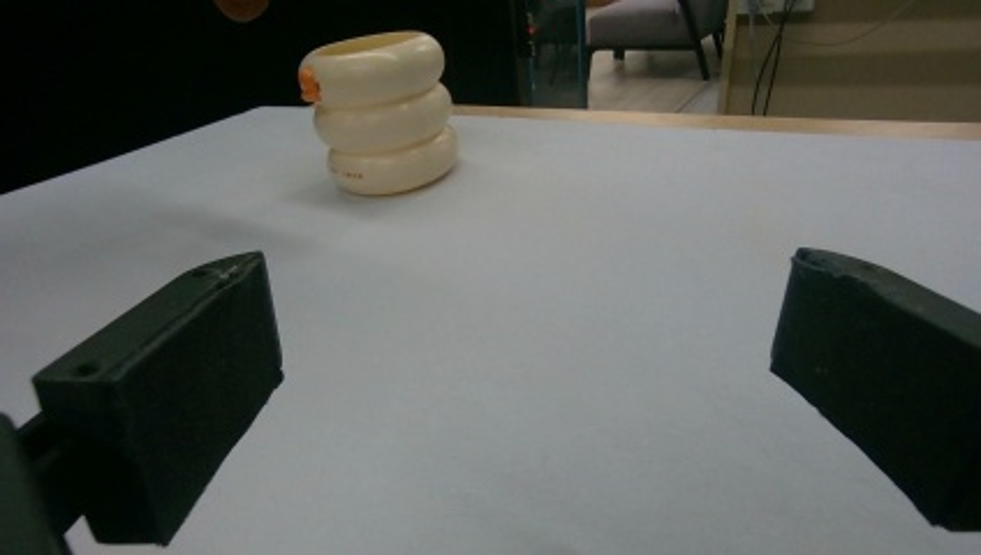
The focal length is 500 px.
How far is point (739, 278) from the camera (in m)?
0.234
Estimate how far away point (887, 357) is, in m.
0.071
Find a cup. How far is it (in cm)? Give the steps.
Position in the image: (382, 109)
Edge pixels: (315, 126), (452, 101)
Size in the image = √((452 − 315)² + (126 − 101)²) = 139 px
Physical size ≈ 9.9 cm
Distance = focal length × physical size ÷ size in the image = 500 × 9.9 ÷ 139 = 35.6 cm
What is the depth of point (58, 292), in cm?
31.7
